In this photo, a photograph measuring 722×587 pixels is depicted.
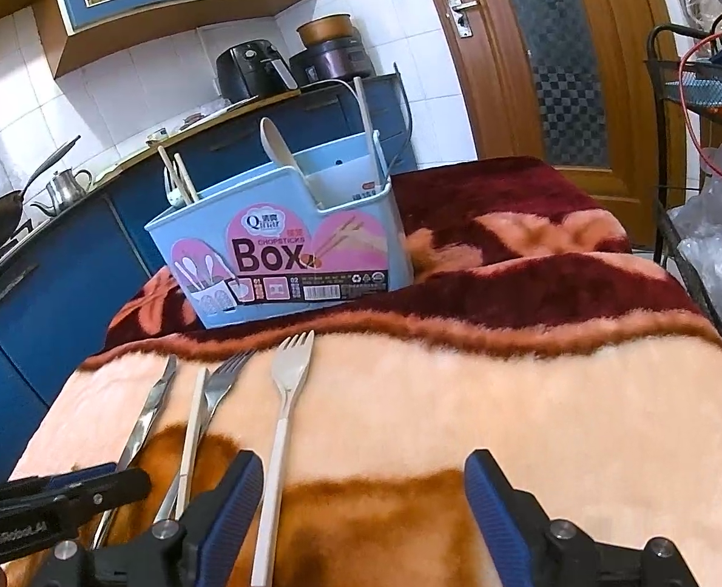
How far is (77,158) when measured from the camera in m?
0.94

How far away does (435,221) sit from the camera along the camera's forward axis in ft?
1.12

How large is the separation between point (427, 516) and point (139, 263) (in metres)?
0.83

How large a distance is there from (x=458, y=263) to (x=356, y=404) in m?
0.16

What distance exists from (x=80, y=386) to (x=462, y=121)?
5.046 ft

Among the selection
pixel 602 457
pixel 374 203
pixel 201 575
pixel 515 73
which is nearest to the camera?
pixel 201 575

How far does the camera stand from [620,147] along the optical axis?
1038 millimetres

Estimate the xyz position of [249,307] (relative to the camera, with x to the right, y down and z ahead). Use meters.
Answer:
(-0.088, 0.009, 0.285)

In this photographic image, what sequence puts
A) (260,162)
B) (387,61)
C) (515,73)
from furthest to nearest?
(387,61) > (515,73) > (260,162)

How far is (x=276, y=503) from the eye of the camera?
0.447 ft

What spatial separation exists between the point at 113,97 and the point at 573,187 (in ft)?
4.68

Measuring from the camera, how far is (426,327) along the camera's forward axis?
0.21 meters

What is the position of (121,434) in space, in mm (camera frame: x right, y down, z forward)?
(-178, 95, 217)

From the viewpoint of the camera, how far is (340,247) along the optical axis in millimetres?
250

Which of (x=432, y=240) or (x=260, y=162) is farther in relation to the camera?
(x=260, y=162)

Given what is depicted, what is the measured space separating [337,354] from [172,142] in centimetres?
76.9

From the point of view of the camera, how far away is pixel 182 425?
205 mm

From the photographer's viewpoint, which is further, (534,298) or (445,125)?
(445,125)

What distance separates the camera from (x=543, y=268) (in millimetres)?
223

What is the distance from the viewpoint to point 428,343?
0.661 ft

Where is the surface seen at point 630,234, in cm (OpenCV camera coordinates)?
(103.7, -28.3, 116.8)

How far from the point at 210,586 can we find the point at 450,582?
0.08 meters

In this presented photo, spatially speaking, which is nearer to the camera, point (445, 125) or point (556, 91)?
point (556, 91)
